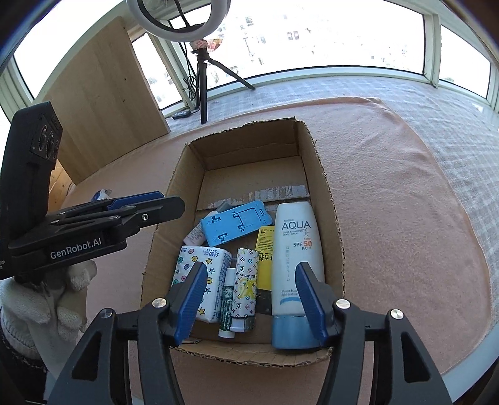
Which one is deeper in the image, the cardboard box at (269, 162) or the blue case at (227, 225)?
the cardboard box
Compute the real length of the blue case at (227, 225). Report lengths in cm.
approx. 7.4cm
depth from camera for the sunscreen tube at (297, 241)
Report lengths in cm.
approx. 16.9cm
